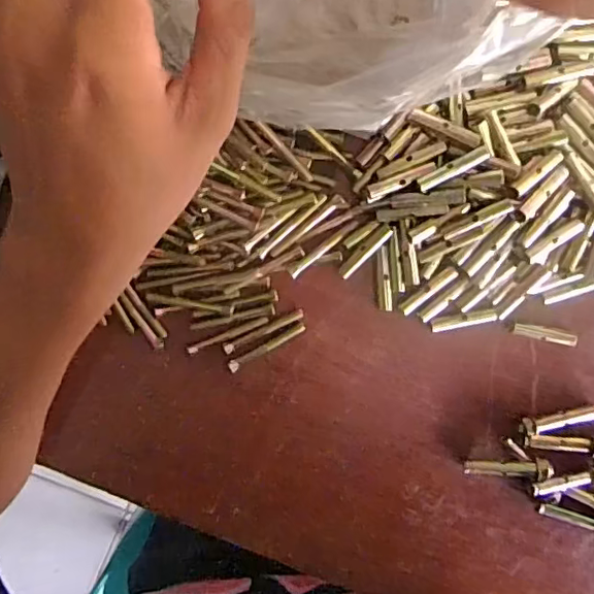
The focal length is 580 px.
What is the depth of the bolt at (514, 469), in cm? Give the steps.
Edge pixels: (463, 469), (553, 469)
Physical size ~ 5.2 cm
Size in pixels = 553 - 463 = 90 px
Depth = focal length * physical size / size in pixels = 580 * 5.2 / 90 = 33.5 cm
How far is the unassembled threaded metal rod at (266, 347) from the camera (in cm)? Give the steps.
Edge pixels: (228, 369), (306, 326)
Physical size ~ 5.1 cm
Size in pixels = sqrt((306 - 228)**2 + (369 - 326)**2) = 89 px
Depth = focal length * physical size / size in pixels = 580 * 5.1 / 89 = 33.2 cm
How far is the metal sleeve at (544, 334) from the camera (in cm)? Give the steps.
Edge pixels: (510, 327), (577, 340)
Physical size ~ 3.9 cm
Size in pixels = sqrt((577 - 510)**2 + (340 - 327)**2) = 68 px
Depth = focal length * physical size / size in pixels = 580 * 3.9 / 68 = 33.3 cm
